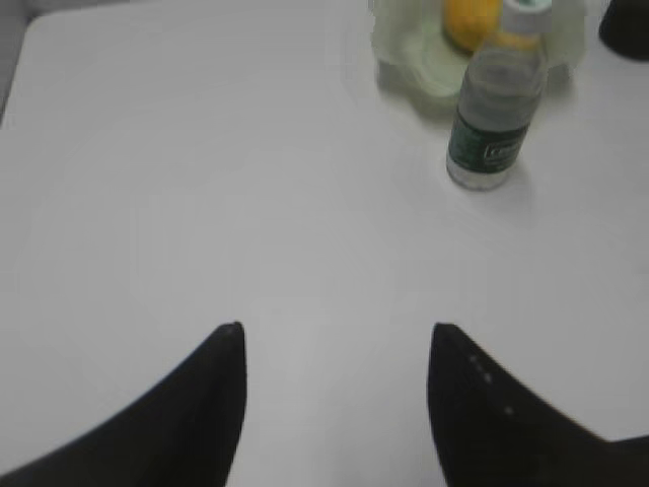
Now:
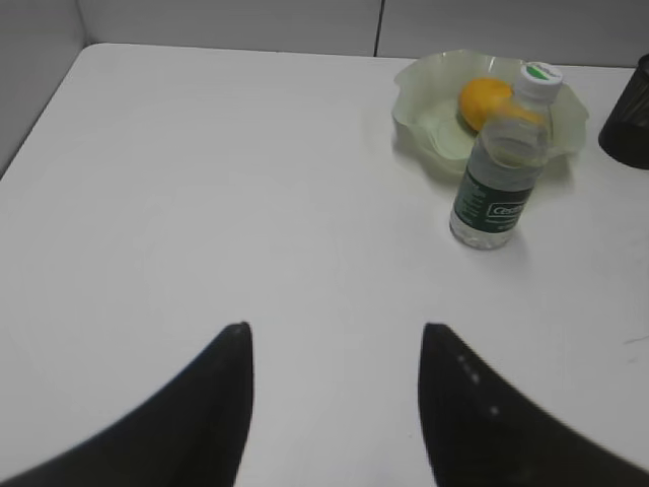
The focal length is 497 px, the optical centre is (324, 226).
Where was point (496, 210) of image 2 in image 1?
[493, 152]
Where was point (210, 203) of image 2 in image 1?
[193, 184]
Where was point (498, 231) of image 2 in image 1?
[498, 171]
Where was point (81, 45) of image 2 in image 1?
[24, 18]
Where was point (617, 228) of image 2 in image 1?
[625, 140]
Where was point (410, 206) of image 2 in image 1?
[402, 152]
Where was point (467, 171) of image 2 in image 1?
[459, 114]
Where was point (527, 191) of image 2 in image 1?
[524, 127]
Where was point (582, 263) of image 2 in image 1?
[590, 186]
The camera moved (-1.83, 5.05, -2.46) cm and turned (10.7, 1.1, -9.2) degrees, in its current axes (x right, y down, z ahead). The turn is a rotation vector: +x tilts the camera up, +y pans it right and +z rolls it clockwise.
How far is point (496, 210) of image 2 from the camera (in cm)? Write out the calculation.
Same point in image 1: (493, 152)
Lens distortion: small
Without the rotation = (493, 152) rotated by (-10.7, -1.1, 9.2) degrees = (484, 272)
Parallax in y = 272 - 210 = 62 px
Pixels from centre = 272 - 226 = 46 px
Depth = (focal length * move down - pixels from centre * move ahead) / parallax = (497 * 5.05 - 46 * (-2.46)) / 62 = (2509.85 - (-113.16)) / 62 = 2623.01 / 62 = 42.3 cm
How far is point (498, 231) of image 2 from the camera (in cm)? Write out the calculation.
Same point in image 1: (498, 171)
Lens distortion: small
Without the rotation = (498, 171) rotated by (-10.7, -1.1, 9.2) degrees = (487, 291)
Parallax in y = 291 - 231 = 60 px
Pixels from centre = 291 - 226 = 65 px
Depth = (focal length * move down - pixels from centre * move ahead) / parallax = (497 * 5.05 - 65 * (-2.46)) / 60 = (2509.85 - (-159.9)) / 60 = 2669.75 / 60 = 44.5 cm
